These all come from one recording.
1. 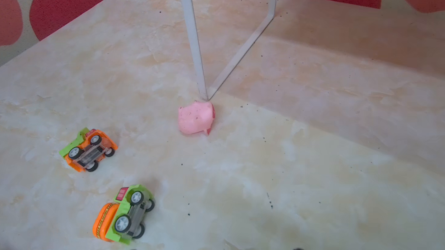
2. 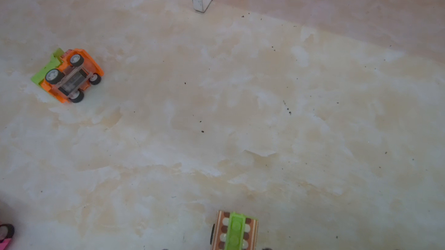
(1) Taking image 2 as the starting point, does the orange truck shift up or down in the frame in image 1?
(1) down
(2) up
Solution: 1
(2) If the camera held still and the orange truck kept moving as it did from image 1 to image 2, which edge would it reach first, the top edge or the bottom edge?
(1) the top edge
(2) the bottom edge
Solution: 1
